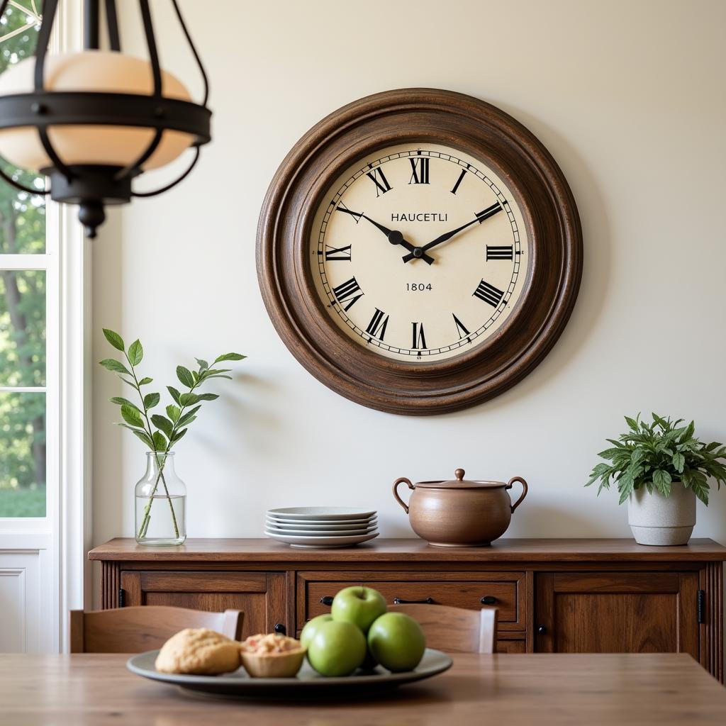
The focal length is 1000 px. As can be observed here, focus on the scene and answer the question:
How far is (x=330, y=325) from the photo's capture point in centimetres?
329

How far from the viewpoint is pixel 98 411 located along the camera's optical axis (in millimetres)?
3381

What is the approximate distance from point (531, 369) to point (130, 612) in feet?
5.28

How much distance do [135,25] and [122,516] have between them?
1667 millimetres

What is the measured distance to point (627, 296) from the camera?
3.32 m

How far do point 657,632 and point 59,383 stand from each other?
203cm

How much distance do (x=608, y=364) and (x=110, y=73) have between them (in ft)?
7.47

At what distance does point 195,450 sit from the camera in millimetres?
3342

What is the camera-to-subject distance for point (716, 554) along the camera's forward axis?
2.89 meters

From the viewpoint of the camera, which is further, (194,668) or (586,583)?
(586,583)

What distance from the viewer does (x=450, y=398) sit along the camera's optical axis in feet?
10.7

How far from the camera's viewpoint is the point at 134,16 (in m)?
3.40

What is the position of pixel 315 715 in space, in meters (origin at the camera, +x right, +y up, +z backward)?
(-0.07, -0.55, -1.56)

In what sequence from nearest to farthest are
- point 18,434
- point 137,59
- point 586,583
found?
1. point 137,59
2. point 586,583
3. point 18,434

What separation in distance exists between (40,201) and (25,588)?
1363 millimetres

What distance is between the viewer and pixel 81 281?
328cm

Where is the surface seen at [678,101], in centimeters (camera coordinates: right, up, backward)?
(105, 87, -332)

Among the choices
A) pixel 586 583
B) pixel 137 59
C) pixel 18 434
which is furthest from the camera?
pixel 18 434

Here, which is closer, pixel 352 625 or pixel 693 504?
pixel 352 625

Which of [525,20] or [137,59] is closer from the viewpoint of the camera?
[137,59]

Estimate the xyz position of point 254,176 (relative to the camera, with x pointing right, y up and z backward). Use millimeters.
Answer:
(-368, 632, -3375)

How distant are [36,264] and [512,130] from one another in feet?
5.41

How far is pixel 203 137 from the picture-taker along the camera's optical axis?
1.52m
